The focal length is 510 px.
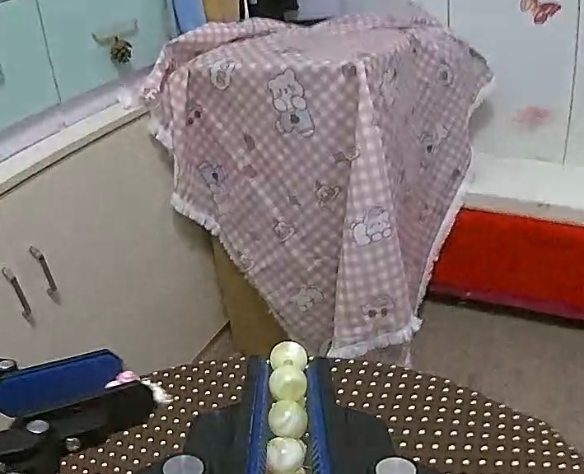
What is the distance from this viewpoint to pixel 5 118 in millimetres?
821

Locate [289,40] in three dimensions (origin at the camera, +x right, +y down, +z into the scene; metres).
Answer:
(-0.005, -0.447, 1.101)

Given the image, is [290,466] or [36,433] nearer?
[290,466]

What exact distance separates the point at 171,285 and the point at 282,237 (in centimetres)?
30.9

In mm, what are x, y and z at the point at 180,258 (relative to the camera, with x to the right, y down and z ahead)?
(-267, 52, 1205)

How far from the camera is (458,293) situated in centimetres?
143.8

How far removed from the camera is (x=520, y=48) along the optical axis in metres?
1.317

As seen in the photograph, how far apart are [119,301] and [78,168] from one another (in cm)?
30.8

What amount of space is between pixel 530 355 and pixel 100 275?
1.115m

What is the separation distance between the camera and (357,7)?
1.472 meters

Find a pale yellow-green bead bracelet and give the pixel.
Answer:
(285, 451)

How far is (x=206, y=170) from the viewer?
112.0 cm

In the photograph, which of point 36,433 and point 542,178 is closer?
point 36,433

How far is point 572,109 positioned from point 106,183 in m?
1.293

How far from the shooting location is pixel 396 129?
97.2 cm

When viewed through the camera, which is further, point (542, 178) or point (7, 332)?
point (542, 178)

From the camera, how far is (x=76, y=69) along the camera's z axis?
941 mm

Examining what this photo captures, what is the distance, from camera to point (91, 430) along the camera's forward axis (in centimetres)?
15.0
